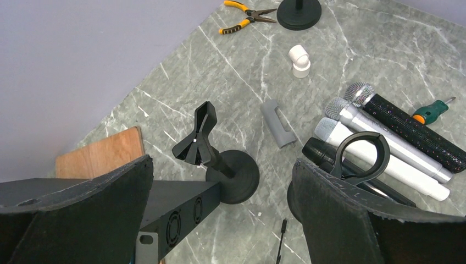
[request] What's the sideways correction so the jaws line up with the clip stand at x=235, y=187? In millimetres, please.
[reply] Roughly 11 millimetres right for the clip stand at x=235, y=187.
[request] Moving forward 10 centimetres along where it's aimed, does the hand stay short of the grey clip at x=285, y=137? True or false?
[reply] True.
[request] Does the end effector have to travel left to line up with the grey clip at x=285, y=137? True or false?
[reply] False.
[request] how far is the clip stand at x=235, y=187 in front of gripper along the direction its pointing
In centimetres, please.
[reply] 13.1 centimetres along the approach axis.
